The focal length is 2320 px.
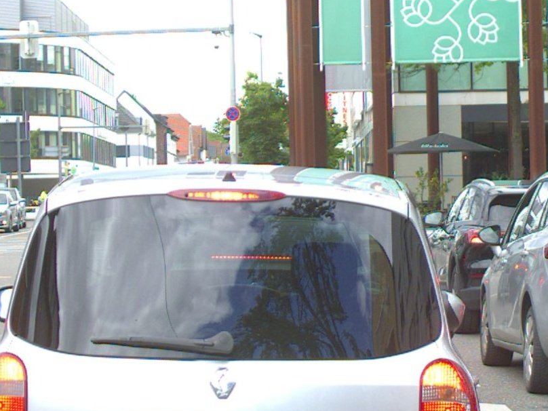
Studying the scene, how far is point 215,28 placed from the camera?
6530 cm

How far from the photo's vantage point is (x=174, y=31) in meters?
65.3

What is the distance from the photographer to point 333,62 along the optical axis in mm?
64928

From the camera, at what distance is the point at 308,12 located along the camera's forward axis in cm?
7867

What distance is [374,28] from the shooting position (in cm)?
6483

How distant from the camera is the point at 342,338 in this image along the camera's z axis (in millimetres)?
6875

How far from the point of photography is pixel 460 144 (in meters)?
74.8
